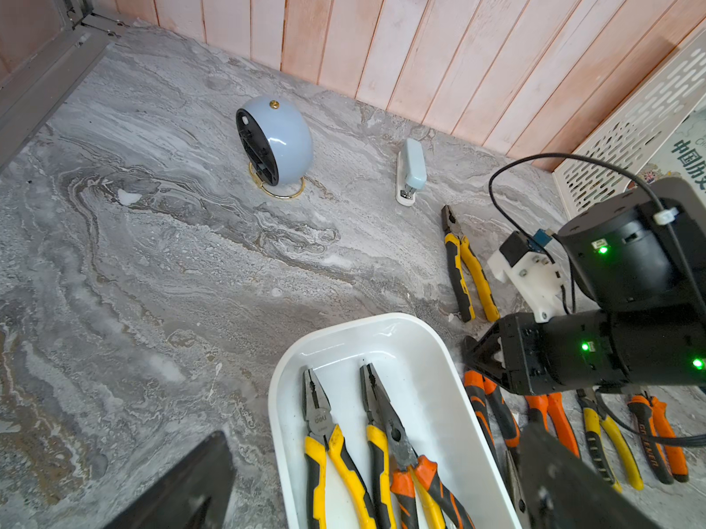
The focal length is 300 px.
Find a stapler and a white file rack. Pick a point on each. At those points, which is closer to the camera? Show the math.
Stapler: at (411, 172), depth: about 40.8 cm
White file rack: at (638, 114), depth: about 47.4 cm
Compare the depths: 40.8 < 47.4
Closer to the camera: stapler
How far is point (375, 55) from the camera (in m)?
0.490
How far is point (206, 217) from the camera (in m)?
0.328
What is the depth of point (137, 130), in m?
0.350
